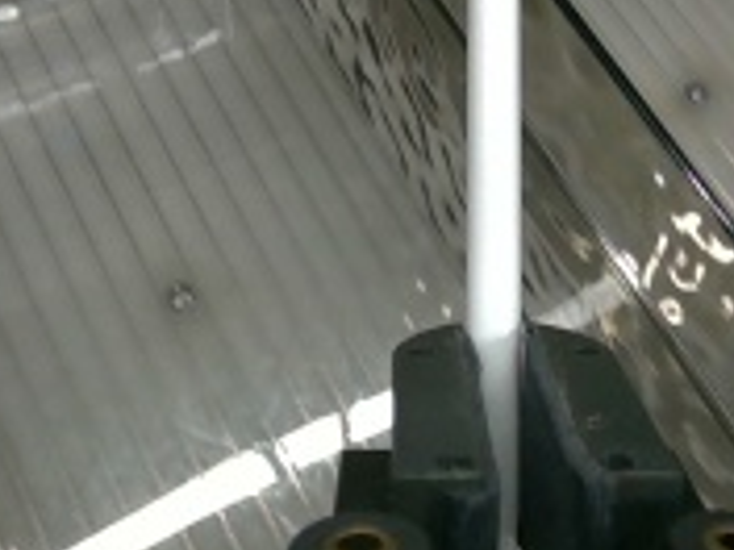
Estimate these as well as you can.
depth of the surface at (177, 52) - 29.0 centimeters.
estimated depth of the surface at (711, 285) - 20.0 centimeters.
Euclidean distance the surface at (6, 22) to the surface at (711, 285) - 22.3 centimeters.
farther of the surface at (6, 22) and the surface at (93, 543) - The surface at (6, 22).
point-to-point distance the surface at (106, 114)–the surface at (177, 52) - 3.1 centimeters.
the surface at (93, 543) / the surface at (410, 443) distance - 17.3 centimeters.
the surface at (410, 443) distance from viewpoint - 7.5 centimeters.
